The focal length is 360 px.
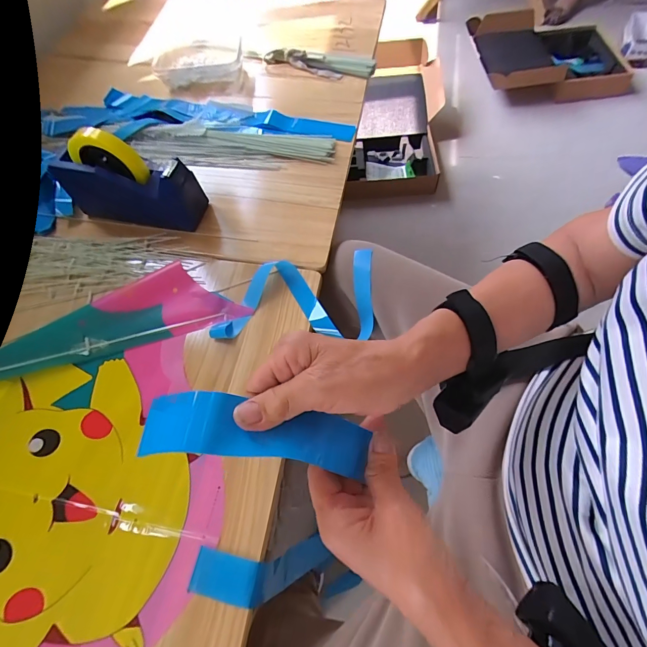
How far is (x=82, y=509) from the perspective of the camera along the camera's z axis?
401 mm

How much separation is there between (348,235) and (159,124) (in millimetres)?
687

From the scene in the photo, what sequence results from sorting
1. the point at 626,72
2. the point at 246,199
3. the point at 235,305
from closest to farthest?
the point at 235,305 < the point at 246,199 < the point at 626,72

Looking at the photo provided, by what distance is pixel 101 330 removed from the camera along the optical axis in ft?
1.606

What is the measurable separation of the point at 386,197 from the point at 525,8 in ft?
3.312

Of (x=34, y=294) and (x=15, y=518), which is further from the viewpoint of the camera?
(x=34, y=294)

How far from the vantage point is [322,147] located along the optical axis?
616mm

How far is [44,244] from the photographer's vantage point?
0.574m

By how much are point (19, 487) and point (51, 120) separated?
0.676m

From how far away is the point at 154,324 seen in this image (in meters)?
0.498

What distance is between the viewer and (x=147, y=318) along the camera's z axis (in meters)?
0.498

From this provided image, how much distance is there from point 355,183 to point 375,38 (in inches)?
16.41

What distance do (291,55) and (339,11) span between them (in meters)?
0.235

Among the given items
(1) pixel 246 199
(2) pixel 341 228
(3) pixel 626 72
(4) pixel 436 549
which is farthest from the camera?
(3) pixel 626 72

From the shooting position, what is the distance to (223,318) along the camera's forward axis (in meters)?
0.502

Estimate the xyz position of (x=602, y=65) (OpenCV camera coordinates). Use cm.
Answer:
(103.2, -95.4, 133.5)

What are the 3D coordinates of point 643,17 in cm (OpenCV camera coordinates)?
(124.6, -119.1, 140.4)

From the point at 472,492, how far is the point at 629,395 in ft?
0.634

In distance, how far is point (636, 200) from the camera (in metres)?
0.252

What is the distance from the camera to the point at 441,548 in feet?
0.725

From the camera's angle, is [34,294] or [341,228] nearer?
[34,294]

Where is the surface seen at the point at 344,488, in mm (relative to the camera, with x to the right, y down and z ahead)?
(16, 124, 270)
